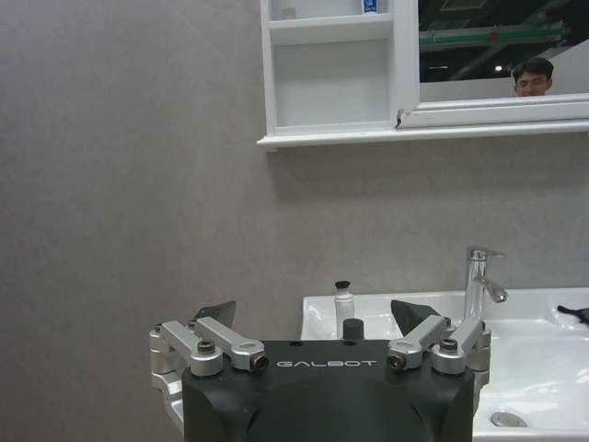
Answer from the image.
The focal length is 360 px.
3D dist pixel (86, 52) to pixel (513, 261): 1172 mm
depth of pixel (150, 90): 888 mm
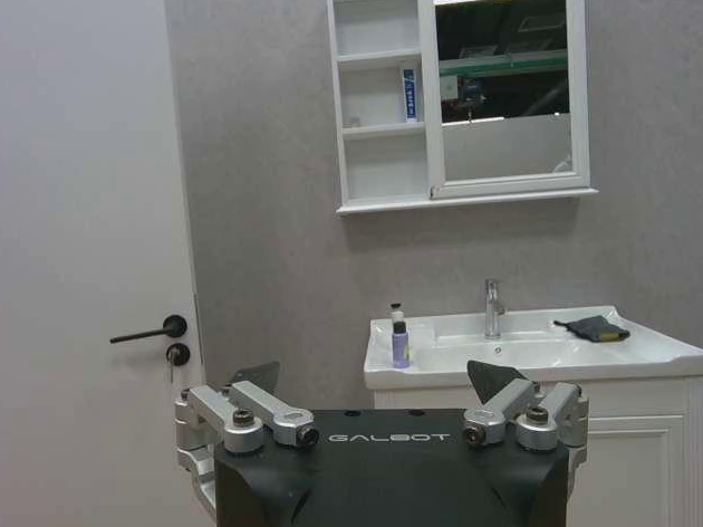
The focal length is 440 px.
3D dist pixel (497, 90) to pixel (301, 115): 629 mm
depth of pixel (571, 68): 1306 mm
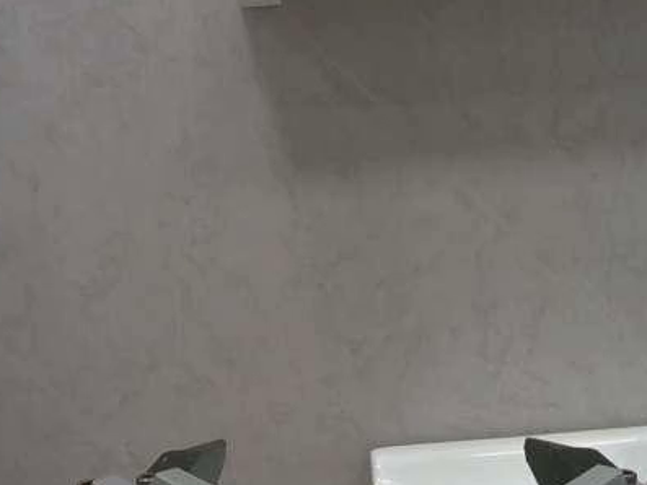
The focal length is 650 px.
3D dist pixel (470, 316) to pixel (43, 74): 386 mm
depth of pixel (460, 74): 505 mm
